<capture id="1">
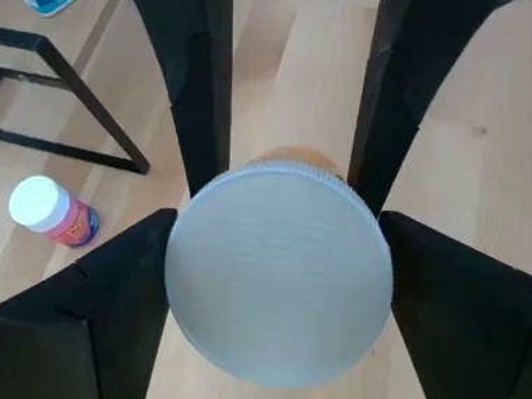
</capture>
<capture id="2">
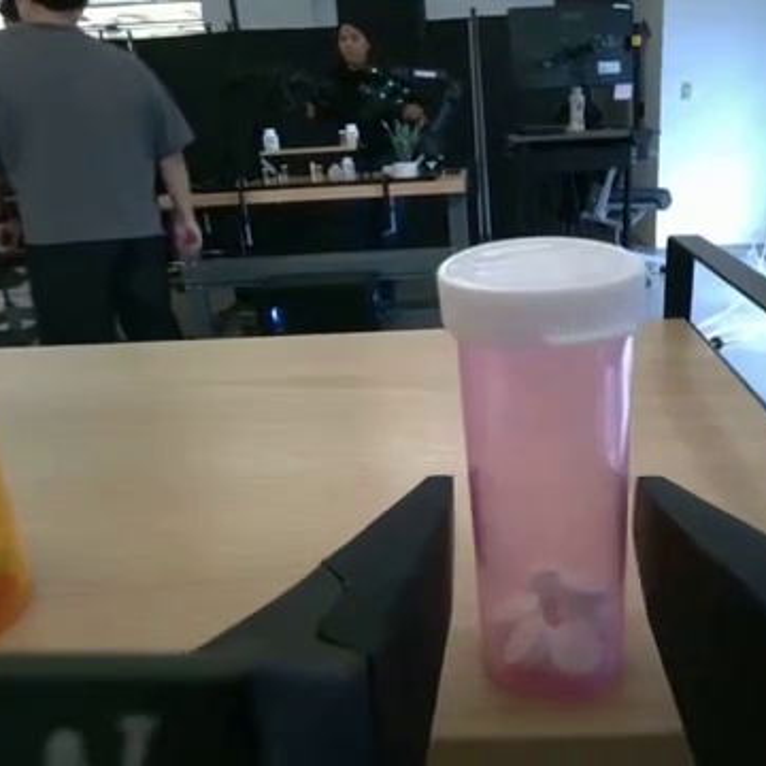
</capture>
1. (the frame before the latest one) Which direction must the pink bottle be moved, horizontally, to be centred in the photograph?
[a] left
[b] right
[b] right
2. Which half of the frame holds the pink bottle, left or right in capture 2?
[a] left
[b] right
[b] right
